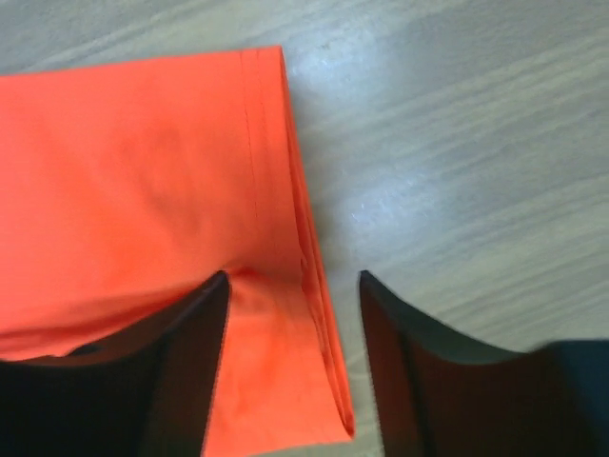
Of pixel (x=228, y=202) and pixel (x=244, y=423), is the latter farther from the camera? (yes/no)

Yes.

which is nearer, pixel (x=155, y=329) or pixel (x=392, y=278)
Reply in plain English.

For pixel (x=155, y=329) versus pixel (x=392, y=278), closer to the camera is pixel (x=155, y=329).

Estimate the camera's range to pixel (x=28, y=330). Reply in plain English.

The depth of pixel (x=28, y=330) is 7.4 in.

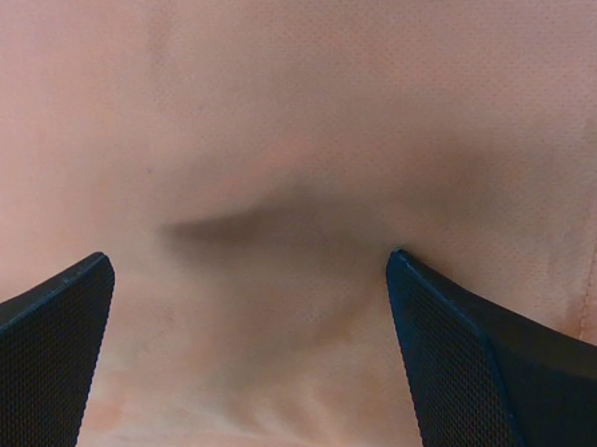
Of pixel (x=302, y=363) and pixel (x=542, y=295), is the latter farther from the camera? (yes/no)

No.

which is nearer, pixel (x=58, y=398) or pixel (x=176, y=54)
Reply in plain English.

For pixel (x=58, y=398) versus pixel (x=176, y=54), closer to the camera is pixel (x=58, y=398).

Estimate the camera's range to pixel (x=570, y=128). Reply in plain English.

The depth of pixel (x=570, y=128) is 5.1 in.

